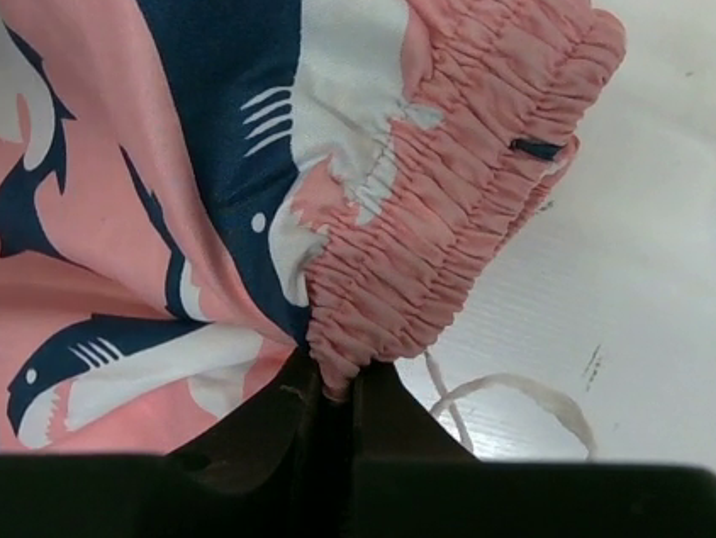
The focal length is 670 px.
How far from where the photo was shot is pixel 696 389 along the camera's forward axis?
298 mm

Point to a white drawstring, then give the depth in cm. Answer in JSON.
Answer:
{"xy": [550, 397], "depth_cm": 29.2}

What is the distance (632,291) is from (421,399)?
102mm

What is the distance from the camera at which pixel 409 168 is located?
118 millimetres

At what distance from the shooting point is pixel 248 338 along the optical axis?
0.148m

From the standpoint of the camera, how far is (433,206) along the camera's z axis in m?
0.117

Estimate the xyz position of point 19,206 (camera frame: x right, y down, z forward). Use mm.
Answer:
(-106, -20, 210)

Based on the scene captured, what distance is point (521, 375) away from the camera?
0.290 meters

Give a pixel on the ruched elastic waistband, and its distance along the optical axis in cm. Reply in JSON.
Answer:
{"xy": [460, 172], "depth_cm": 11.6}

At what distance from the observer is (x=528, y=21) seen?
10.8 cm

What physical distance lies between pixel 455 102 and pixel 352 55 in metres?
0.021

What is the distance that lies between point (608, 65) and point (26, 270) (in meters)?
0.181

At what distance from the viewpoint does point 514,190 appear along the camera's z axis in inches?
4.54

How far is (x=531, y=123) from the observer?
112mm

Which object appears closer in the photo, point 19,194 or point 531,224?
point 19,194

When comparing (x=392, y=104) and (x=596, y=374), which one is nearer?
(x=392, y=104)

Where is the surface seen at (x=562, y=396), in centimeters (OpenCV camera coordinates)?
(9.0, 5.6, 29.2)

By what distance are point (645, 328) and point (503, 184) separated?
204 millimetres

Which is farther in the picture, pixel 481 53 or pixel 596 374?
pixel 596 374
